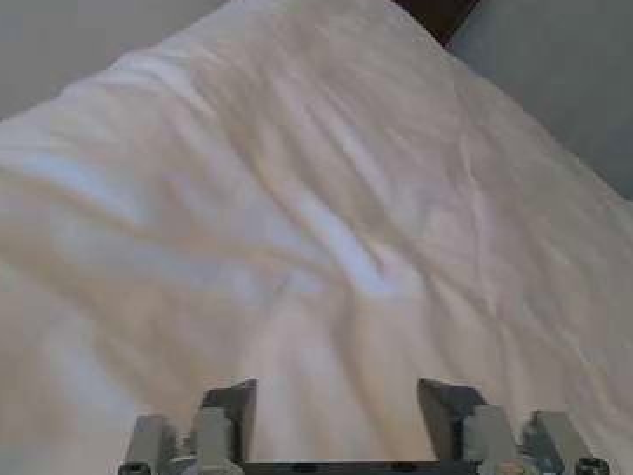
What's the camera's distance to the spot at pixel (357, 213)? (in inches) 18.6 in.
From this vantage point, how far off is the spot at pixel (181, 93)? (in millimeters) 434 mm.
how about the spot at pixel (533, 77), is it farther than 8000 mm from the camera No.
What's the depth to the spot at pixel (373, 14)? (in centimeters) 120.6 cm.
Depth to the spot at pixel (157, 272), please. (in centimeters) 29.1 cm.
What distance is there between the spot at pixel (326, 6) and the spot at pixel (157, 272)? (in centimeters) 86.0 cm.
